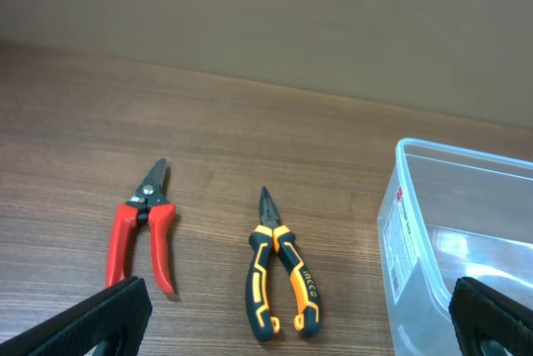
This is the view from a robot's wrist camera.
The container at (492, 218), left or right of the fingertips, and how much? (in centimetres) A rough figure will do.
right 21
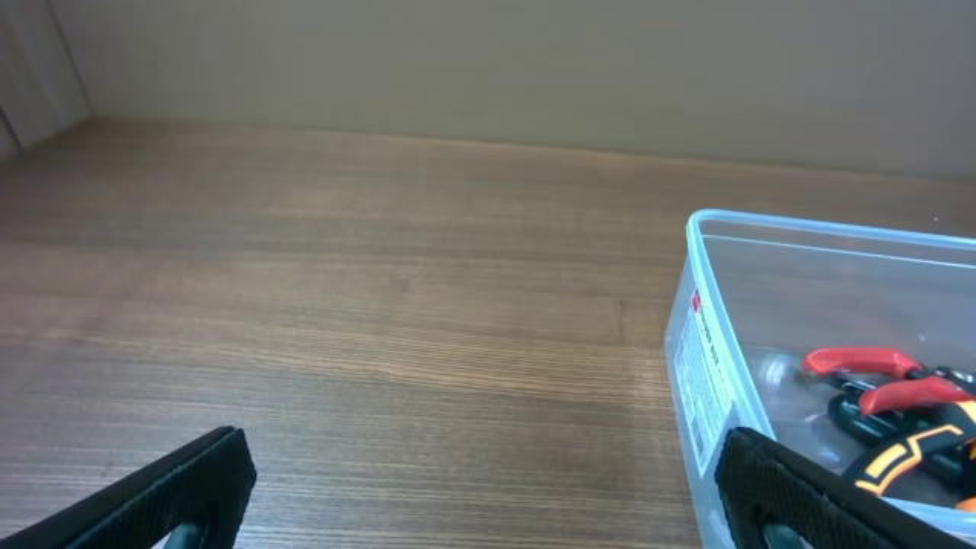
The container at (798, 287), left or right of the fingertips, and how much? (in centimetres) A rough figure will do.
right 19
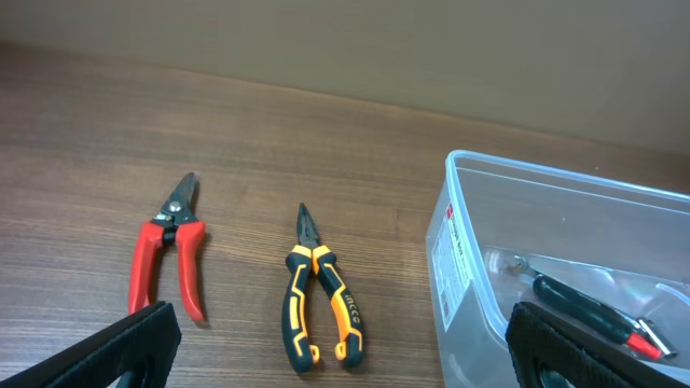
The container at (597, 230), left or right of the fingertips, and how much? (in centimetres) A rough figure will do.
right 25
